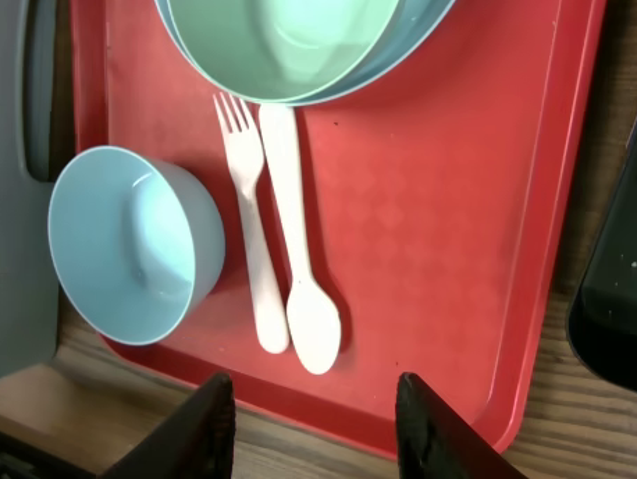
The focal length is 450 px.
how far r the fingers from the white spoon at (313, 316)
0.166 m.
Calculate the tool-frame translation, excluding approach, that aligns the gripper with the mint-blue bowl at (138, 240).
Left 0.126 m and down 0.069 m.
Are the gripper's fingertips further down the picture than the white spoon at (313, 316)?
Yes.
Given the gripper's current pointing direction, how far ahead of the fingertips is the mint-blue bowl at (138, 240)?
0.214 m.
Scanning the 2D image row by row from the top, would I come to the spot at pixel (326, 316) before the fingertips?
Yes.
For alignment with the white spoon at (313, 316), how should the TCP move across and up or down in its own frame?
Left 0.001 m and down 0.084 m.
